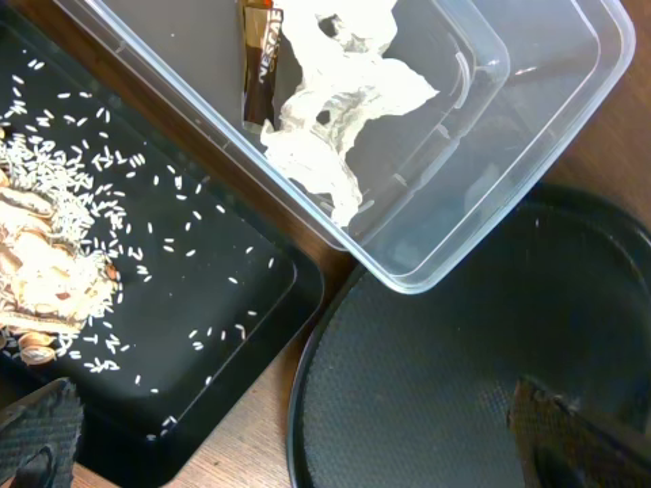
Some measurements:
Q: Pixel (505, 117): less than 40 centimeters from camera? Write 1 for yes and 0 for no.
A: 1
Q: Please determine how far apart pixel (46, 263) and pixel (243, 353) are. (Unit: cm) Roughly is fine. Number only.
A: 14
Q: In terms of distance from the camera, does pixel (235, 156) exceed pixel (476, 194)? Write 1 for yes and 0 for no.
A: 1
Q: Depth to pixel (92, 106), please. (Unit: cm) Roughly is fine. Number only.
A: 26
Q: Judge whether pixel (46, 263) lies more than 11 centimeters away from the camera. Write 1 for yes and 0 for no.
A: 1
